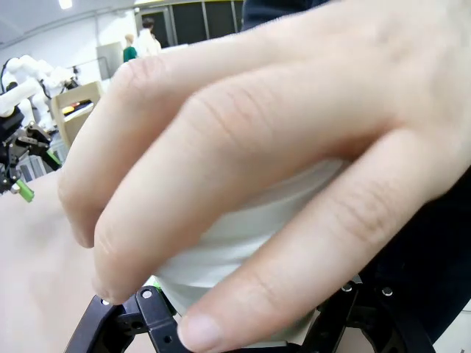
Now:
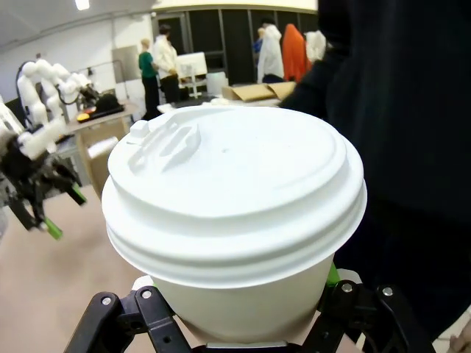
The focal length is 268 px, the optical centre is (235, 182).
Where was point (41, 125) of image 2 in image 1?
[16, 83]
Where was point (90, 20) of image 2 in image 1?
[74, 19]
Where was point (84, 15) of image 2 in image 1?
[67, 14]
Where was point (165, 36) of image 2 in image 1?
[148, 29]
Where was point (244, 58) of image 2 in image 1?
hidden
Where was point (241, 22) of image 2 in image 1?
[225, 13]
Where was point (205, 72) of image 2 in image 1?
hidden
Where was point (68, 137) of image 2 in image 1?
[54, 132]
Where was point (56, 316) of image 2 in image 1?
[27, 283]
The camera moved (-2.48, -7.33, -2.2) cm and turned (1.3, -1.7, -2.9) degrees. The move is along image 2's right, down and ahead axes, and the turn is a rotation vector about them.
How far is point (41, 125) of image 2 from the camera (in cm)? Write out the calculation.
In image 1: (16, 83)
Lens distortion: too large to triangulate
Estimated depth: about 32.1 cm
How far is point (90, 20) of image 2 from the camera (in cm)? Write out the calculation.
In image 1: (74, 19)
Lens distortion: too large to triangulate
Estimated depth: about 434.9 cm
